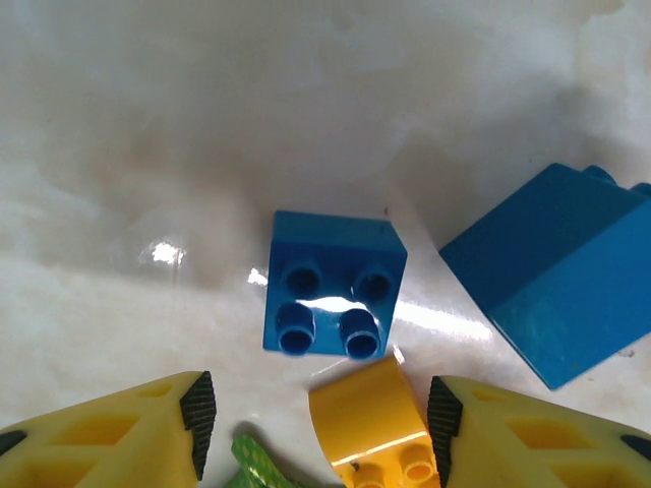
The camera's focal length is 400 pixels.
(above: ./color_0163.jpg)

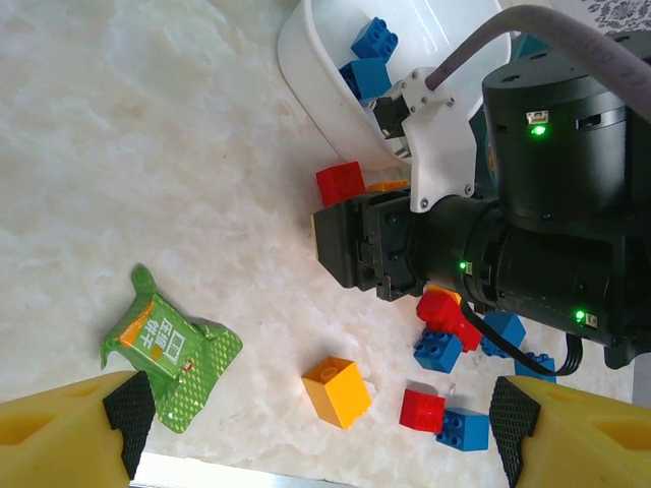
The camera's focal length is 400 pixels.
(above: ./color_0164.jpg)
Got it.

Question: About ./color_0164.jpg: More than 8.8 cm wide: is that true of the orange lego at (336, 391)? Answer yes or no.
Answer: no

